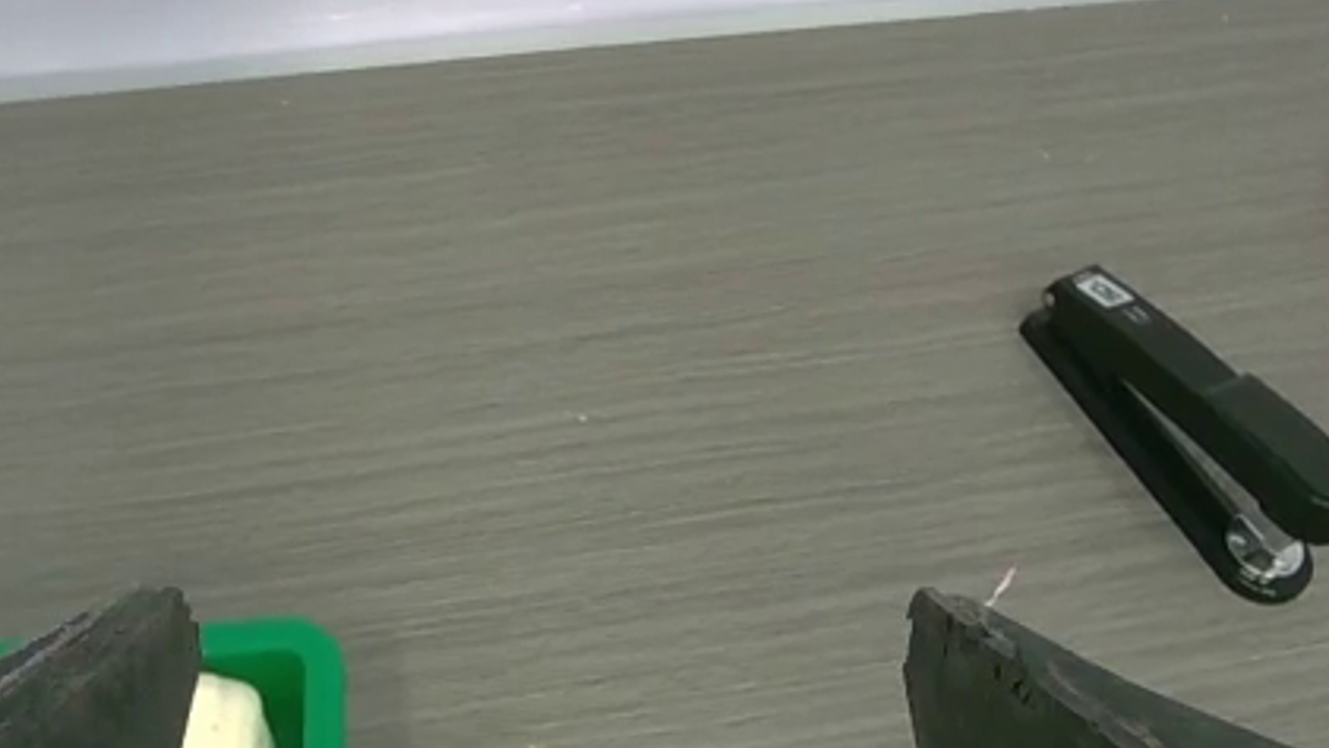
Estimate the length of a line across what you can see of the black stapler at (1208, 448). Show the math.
True span ≈ 14.4 cm
Edge pixels: (1041, 298), (1311, 541)
Span in the image = √((1311 - 1041)² + (541 - 298)²) = 363 px
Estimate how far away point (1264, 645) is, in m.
0.458
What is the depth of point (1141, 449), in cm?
49.5
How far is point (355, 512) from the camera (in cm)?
48.3
